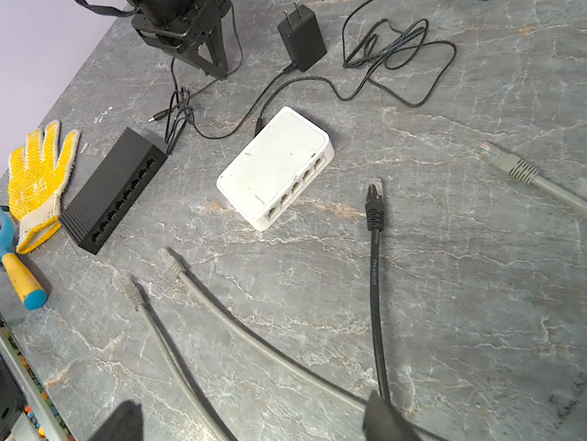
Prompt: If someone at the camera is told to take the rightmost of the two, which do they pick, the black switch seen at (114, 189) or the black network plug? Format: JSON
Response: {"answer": "the black network plug"}

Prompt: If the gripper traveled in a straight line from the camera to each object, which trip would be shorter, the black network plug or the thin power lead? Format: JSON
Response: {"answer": "the black network plug"}

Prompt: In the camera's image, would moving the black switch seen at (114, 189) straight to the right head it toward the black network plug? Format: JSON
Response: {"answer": "yes"}

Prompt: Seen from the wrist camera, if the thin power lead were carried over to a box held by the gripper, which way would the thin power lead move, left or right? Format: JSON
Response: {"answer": "right"}

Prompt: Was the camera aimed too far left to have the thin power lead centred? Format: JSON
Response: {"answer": "no"}

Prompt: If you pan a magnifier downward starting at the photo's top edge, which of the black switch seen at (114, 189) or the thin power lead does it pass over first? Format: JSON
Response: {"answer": "the thin power lead"}

